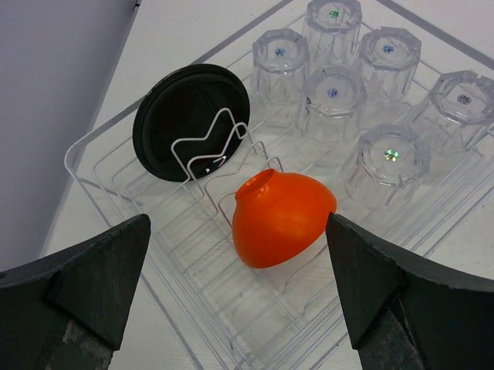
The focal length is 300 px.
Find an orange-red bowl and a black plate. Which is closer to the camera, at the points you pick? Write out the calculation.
Orange-red bowl: pixel (282, 220), depth ≈ 26.2 cm
Black plate: pixel (174, 116), depth ≈ 32.3 cm
Comparison: 26.2 < 32.3
Closer: orange-red bowl
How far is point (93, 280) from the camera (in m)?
0.096
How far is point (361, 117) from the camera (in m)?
0.316
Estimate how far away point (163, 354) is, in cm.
33.3
